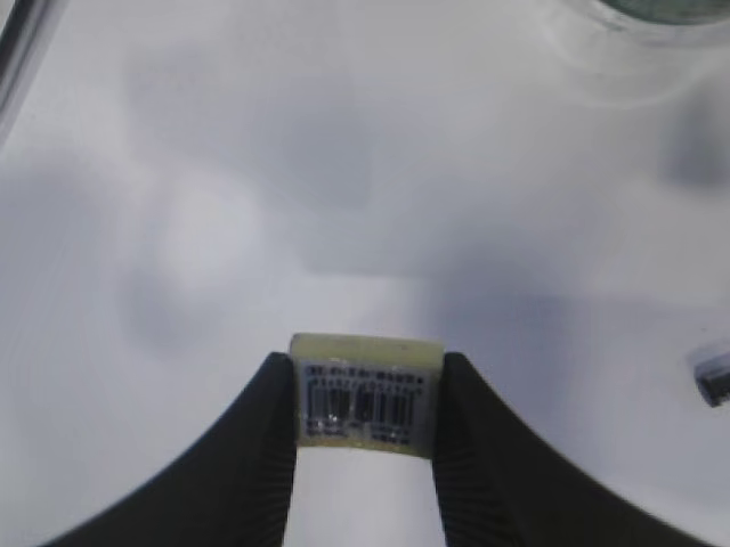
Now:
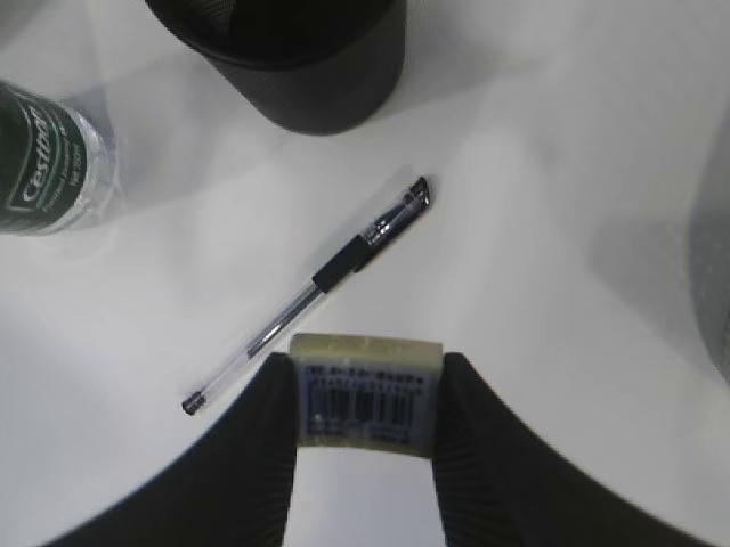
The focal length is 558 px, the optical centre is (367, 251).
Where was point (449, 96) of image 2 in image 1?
out of view
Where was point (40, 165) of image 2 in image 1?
out of view
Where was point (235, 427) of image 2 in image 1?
on the gripper
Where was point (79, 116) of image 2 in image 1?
out of view
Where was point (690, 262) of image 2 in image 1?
out of view
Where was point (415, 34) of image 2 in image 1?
out of view
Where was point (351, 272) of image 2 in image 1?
out of view
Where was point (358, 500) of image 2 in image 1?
out of view
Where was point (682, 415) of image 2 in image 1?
out of view
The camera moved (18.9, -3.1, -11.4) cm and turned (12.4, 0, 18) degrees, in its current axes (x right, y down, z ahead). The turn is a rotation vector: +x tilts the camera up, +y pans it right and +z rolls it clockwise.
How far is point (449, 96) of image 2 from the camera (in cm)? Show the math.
Match in image 1: out of view, so can't triangulate
Depth by eye ~ 25.7 cm
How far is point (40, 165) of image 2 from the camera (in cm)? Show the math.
Match in image 1: out of view, so can't triangulate
Depth by eye ~ 20.7 cm
